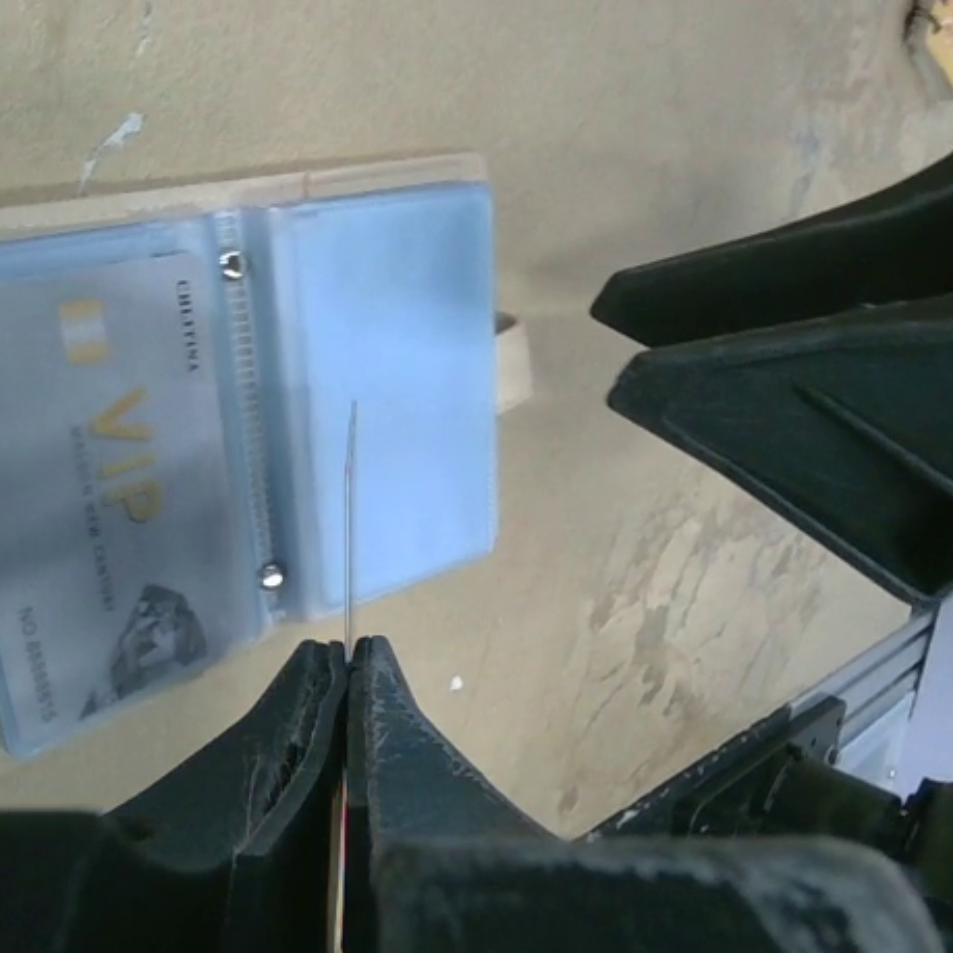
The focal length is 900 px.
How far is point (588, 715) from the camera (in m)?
0.345
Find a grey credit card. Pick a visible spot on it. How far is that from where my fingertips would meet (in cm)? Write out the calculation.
Where the fingertips would meet: pixel (348, 658), depth ≈ 14.8 cm
Grey credit card: pixel (98, 538), depth ≈ 17.7 cm
Ahead = object depth - fingertip depth = 17.7 - 14.8 = 2.9 cm
Right of the fingertips ≈ -5.1 cm
Down from the fingertips ≈ -1.9 cm
Total distance = √(ahead² + right² + down²) = √(2.9² + (-5.1)² + (-1.9)²) = 6.2 cm
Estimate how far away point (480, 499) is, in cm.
23.4
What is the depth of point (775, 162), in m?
0.338
